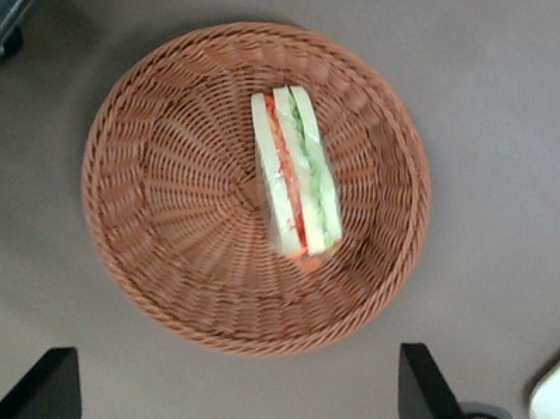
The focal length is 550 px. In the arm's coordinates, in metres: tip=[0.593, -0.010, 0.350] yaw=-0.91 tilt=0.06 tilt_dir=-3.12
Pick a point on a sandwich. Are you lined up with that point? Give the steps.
Sandwich: pixel (296, 172)
Spot straight below the gripper: (308, 170)
Offset right in the picture ≈ -0.009 m
Offset up in the picture ≈ -0.002 m
Picture right, in the arm's axes = (cos(yaw), sin(yaw)) = (cos(-0.91), sin(-0.91)) = (0.614, -0.790)
Picture up, in the arm's axes = (-sin(yaw), cos(yaw)) = (0.790, 0.614)
Move = offset right · picture right + offset up · picture up = -0.009 · (0.614, -0.790) + (-0.002) · (0.790, 0.614) = (-0.007, 0.006) m
Target = tip + move = (0.593, -0.010) + (-0.007, 0.006) = (0.586, -0.004) m
Length of the move = √((-0.007)² + 0.006²) = 0.009 m
Lined up (within 0.02 m)? 0.009 < 0.02, so yes
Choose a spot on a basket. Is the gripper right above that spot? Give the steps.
Basket: pixel (156, 234)
Spot straight below the gripper: (308, 170)
Offset right in the picture ≈ -0.148 m
Offset up in the picture ≈ -0.079 m
Picture right, in the arm's axes = (cos(yaw), sin(yaw)) = (cos(-0.91), sin(-0.91)) = (0.614, -0.790)
Picture up, in the arm's axes = (-sin(yaw), cos(yaw)) = (0.790, 0.614)
Move = offset right · picture right + offset up · picture up = -0.148 · (0.614, -0.790) + (-0.079) · (0.790, 0.614) = (-0.153, 0.068) m
Target = tip + move = (0.593, -0.010) + (-0.153, 0.068) = (0.440, 0.058) m
Length of the move = √((-0.153)² + 0.068²) = 0.167 m
Lined up (within 0.02 m)? 0.167 ≥ 0.02, so no
